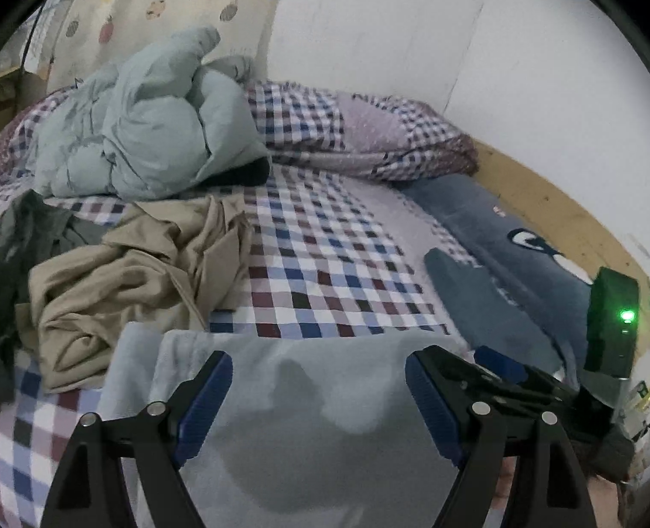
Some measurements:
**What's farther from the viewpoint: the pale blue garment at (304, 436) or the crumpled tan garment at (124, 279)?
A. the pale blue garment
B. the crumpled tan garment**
B. the crumpled tan garment

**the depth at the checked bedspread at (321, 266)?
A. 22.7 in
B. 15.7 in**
B. 15.7 in

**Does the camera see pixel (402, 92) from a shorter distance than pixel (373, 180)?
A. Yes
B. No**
B. No

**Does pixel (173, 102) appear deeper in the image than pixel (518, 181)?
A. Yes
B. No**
B. No

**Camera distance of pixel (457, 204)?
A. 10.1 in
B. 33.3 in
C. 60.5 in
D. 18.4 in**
B. 33.3 in

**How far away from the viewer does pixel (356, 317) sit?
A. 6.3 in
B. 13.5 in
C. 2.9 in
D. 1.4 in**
B. 13.5 in

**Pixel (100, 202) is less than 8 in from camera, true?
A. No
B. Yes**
A. No

